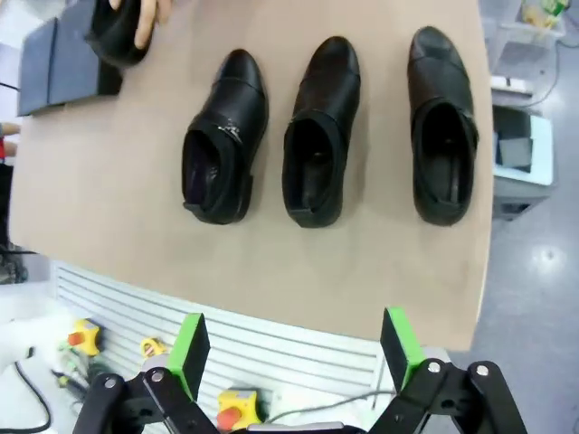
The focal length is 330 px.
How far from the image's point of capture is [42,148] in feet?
2.281

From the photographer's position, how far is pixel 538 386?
1015 mm

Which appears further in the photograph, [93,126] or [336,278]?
[93,126]

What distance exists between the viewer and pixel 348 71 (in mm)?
399

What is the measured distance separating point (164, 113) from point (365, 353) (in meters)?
0.565

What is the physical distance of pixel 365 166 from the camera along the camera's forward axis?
16.84 inches

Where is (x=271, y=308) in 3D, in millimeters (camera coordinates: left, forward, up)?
(26, 465, -125)

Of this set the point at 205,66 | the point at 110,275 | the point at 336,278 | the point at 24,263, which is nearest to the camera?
the point at 336,278

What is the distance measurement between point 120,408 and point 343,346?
532mm

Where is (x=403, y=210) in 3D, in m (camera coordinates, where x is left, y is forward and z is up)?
(-0.149, 0.410, 0.016)

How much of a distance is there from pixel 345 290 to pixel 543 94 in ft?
4.557

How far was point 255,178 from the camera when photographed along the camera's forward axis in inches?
18.88

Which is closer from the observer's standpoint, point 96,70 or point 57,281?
point 96,70

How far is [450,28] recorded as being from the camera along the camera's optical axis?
385 mm

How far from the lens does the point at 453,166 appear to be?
1.189ft

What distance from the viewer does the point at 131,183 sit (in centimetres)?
56.4

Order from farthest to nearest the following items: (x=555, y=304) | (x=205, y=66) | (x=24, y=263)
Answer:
(x=24, y=263)
(x=555, y=304)
(x=205, y=66)

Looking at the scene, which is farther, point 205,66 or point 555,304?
point 555,304

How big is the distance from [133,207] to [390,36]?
52.2 cm

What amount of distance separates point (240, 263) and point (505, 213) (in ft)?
3.592

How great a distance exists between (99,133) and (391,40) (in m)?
0.595

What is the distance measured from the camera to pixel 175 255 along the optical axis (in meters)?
0.523

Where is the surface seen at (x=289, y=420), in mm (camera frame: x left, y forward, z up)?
(-1, 556, -384)
